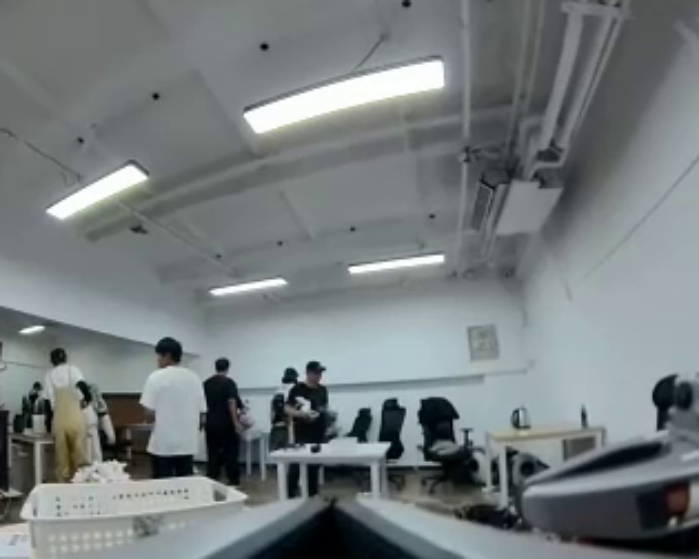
Estimate the distance between the camera and the laundry basket at (132, 515). Roughly is fine.
Answer: 0.3 meters
Estimate the distance between the camera and the spot at pixel (249, 480). Roughly is fine.
Answer: 3.9 meters
Estimate the distance between the camera and the spot at pixel (94, 58). Roughly is fine.
Answer: 2.0 meters
